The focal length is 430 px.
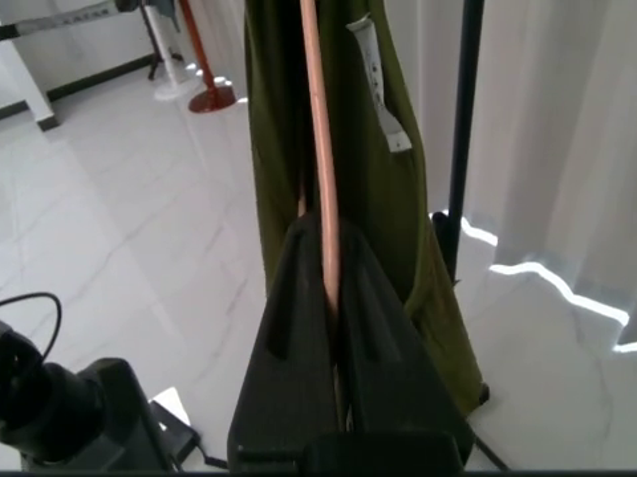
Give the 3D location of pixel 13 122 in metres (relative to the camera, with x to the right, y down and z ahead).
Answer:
(-2.491, -0.953, 3.306)

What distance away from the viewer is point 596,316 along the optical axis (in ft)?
4.31

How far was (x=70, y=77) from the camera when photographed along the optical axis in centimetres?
337.6

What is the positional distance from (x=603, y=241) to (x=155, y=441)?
4.043 feet

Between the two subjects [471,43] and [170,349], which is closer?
[471,43]

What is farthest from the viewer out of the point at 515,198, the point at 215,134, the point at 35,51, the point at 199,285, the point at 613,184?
the point at 35,51

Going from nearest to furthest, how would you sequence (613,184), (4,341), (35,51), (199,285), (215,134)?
(4,341) → (613,184) → (199,285) → (215,134) → (35,51)

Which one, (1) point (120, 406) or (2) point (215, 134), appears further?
(2) point (215, 134)

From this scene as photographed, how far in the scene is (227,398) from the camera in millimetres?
1281

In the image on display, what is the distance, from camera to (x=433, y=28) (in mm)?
1324

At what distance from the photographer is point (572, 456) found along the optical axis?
106.2cm

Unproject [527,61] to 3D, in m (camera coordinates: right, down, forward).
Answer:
(0.529, -0.450, 1.120)

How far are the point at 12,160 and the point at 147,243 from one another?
1693 mm

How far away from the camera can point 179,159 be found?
237.8 cm

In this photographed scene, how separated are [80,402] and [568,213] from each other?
1334 millimetres

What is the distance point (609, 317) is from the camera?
1.29 meters

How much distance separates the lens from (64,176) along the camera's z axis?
8.112 ft

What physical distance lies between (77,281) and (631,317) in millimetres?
1956

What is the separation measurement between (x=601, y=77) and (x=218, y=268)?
1339 millimetres

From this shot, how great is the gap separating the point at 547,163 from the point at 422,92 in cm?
45.8

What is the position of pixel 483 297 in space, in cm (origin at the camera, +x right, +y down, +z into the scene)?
(53.6, 19.1, 143.7)

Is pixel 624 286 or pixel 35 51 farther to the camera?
pixel 35 51

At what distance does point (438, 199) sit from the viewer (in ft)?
5.41
